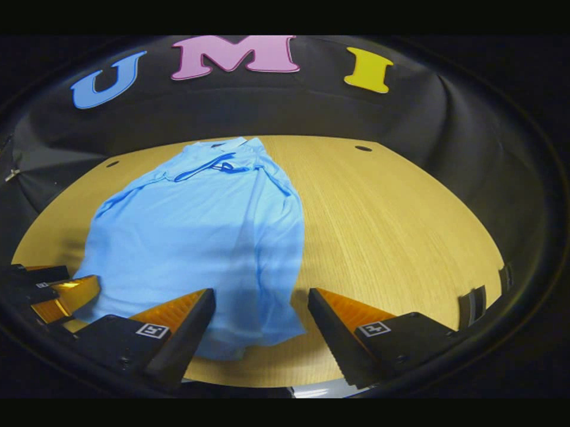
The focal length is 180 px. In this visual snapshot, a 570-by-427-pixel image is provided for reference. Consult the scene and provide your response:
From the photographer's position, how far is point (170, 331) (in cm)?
5.7

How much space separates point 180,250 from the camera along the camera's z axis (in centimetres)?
18.6

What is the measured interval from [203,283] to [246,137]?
599 mm

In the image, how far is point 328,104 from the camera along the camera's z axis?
50.1 centimetres

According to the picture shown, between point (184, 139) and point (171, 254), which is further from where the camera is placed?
point (184, 139)

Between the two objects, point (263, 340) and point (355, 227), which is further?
point (355, 227)

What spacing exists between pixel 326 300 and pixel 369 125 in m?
0.745

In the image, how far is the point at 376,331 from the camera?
6.2 cm

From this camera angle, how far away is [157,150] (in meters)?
0.539

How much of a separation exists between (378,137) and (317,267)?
2.423ft

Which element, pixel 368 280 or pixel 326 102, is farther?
pixel 326 102

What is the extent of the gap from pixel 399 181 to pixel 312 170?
23.8 centimetres

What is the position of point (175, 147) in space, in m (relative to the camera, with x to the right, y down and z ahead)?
(-0.397, -0.299, 0.538)

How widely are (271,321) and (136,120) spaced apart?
0.803 meters

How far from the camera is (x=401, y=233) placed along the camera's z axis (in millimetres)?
230

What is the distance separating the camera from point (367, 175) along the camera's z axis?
37.6 centimetres

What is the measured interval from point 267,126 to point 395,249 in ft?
1.968

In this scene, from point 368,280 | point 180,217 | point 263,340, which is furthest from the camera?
point 180,217

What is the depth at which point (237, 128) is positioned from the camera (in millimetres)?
576

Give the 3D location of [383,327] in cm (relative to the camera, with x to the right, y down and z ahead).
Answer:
(5.9, 6.7, 6.4)

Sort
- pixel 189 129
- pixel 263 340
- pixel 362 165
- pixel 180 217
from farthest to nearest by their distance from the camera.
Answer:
pixel 189 129, pixel 362 165, pixel 180 217, pixel 263 340

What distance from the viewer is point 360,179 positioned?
0.351m

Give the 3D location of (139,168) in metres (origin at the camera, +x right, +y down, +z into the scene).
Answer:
(-0.471, -0.191, 0.428)
